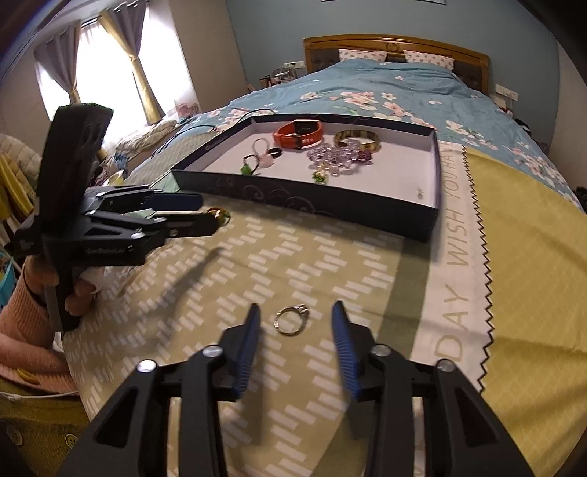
Input: depth of pixel x=215, y=330
Output: 134 mm
Input: Relative to the camera, is pixel x=372, y=236 nearer than the small stone near x=292, y=319?
Output: No
Input: Please compare pixel x=259, y=74 and pixel x=456, y=189 and say which is nearer to the camera.
Output: Pixel x=456, y=189
Input: Pixel x=404, y=324 is it farther from camera than pixel x=361, y=259?
Output: No
Input: How far is pixel x=330, y=336 from me, looking through this camera?
Output: 120 mm
